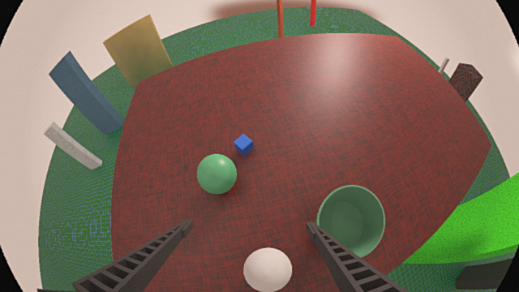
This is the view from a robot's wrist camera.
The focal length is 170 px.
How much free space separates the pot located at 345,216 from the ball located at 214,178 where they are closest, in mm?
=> 136
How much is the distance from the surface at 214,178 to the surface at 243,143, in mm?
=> 95
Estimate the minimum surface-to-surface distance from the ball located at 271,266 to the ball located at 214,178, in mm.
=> 105
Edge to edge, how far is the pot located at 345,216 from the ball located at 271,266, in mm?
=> 48
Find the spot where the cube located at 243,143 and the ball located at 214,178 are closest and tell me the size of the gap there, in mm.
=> 30
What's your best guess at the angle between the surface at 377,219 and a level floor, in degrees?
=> 82
